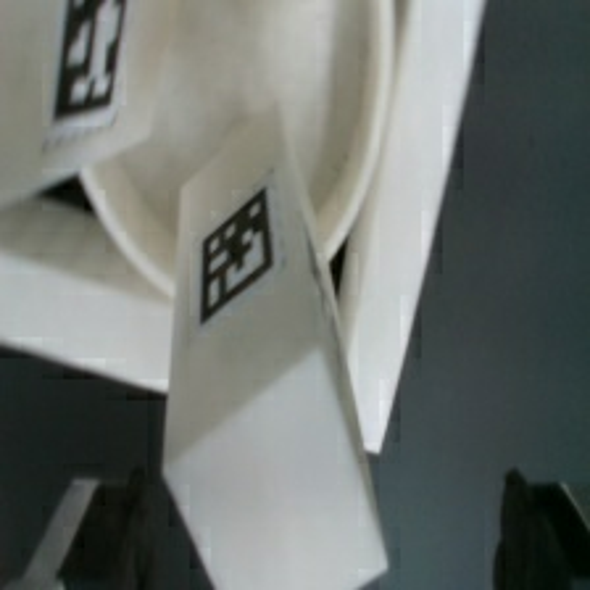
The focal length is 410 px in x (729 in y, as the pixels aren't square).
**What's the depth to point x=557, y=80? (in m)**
0.156 m from the camera.

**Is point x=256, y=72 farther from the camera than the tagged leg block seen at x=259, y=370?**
yes

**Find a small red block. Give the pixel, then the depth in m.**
I can't tell, because I don't see any small red block.

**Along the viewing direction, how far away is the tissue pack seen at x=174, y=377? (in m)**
I don't see any tissue pack in this image.

